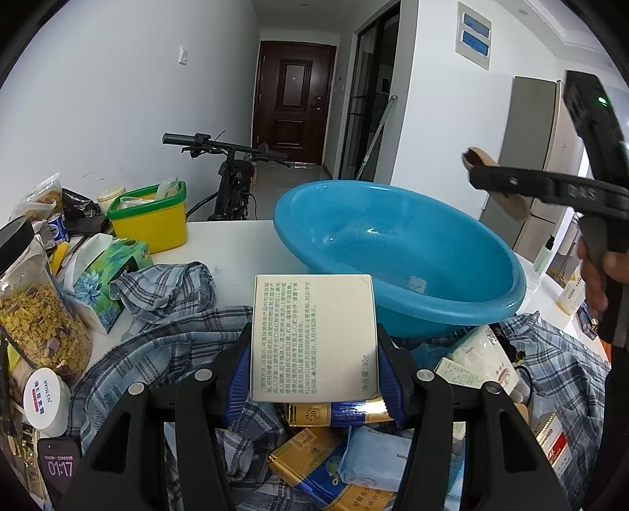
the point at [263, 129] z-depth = 3.432 m.
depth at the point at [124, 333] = 0.204 m.
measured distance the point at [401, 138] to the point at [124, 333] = 1.617 m.
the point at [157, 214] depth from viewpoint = 0.299 m.
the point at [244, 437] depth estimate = 0.129 m.
